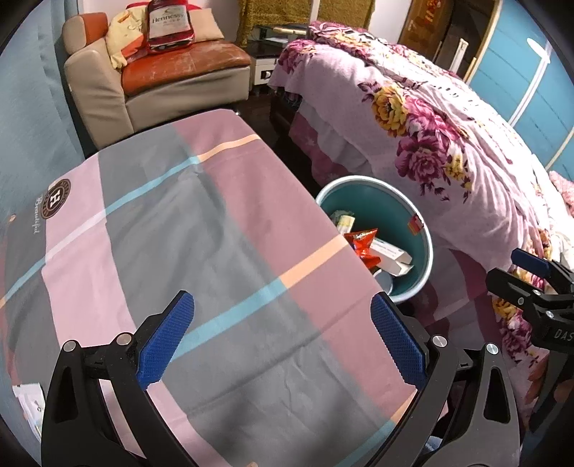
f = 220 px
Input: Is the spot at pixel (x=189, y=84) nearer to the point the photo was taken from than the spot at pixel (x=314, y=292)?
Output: no
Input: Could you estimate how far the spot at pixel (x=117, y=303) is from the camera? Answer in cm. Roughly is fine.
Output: 18 centimetres
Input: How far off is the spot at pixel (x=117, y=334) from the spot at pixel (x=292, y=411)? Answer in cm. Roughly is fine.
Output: 19 centimetres
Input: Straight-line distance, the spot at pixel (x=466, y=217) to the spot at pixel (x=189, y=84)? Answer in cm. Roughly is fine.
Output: 113 centimetres
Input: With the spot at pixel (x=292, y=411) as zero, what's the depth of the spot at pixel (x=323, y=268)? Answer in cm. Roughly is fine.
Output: 8 centimetres
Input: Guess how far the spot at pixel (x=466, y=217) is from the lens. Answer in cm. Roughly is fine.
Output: 32 centimetres
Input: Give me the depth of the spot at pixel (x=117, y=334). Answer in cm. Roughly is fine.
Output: 17 centimetres
